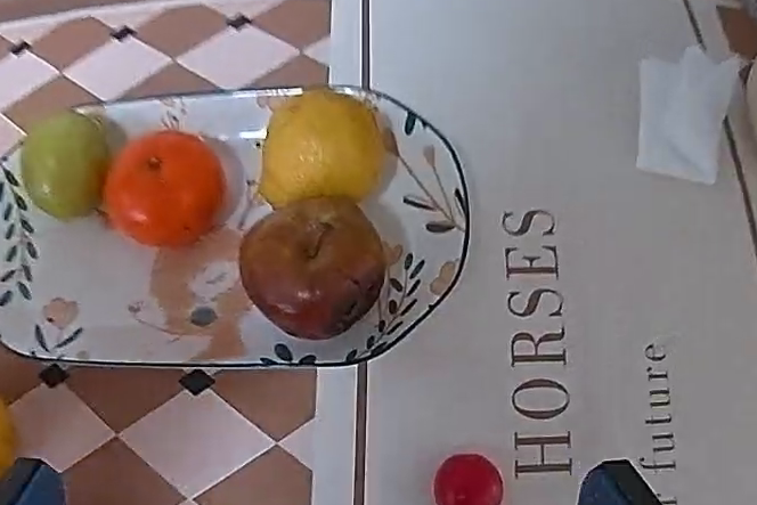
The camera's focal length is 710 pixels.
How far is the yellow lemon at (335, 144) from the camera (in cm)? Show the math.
Actual span ≈ 5.8 cm
Opposite edges: (262, 150), (382, 141)
Apparent span = √((382 - 262)² + (150 - 141)²) = 120 px
Distance = focal length · actual span / apparent span = 710 · 5.8 / 120 = 34.3 cm
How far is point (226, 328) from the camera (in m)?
0.355
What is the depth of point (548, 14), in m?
0.427
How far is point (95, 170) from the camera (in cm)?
36.2
